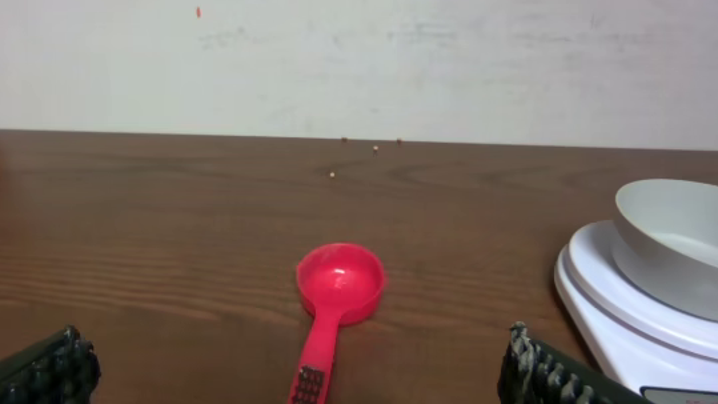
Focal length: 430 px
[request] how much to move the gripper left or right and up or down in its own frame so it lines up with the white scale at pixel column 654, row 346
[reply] In the tool frame, pointing the fingers straight at the white scale at pixel column 654, row 346 calls for a shift of 8.9 in right and 5.0 in down.
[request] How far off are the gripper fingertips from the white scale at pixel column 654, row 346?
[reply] The gap between the jaw tips and the white scale at pixel column 654, row 346 is about 11.5 in.
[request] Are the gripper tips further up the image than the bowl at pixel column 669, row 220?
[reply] No.
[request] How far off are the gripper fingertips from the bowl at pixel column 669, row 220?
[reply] The gap between the jaw tips and the bowl at pixel column 669, row 220 is about 14.8 in.
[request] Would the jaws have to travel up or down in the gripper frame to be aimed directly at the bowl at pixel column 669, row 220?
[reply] To aim directly at the bowl at pixel column 669, row 220, the end effector must shift, in its own frame, down.
